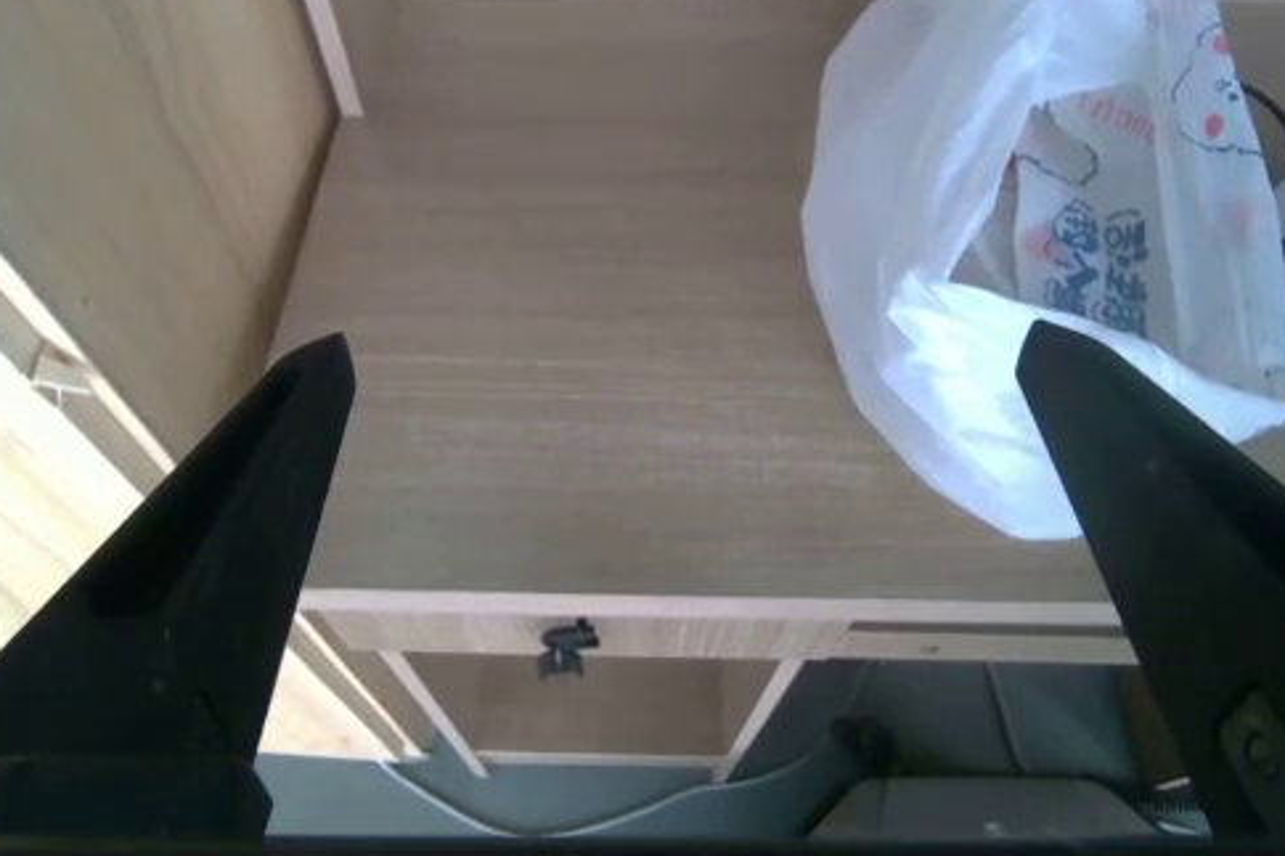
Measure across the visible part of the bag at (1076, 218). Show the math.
True span ~ 23.5 cm
Edge pixels: (818, 305), (1258, 158)
Span in pixels = sqrt((1258 - 818)**2 + (305 - 158)**2) = 464 px
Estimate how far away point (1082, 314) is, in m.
0.484
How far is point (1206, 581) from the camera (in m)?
0.090
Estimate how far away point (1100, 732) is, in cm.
104.2
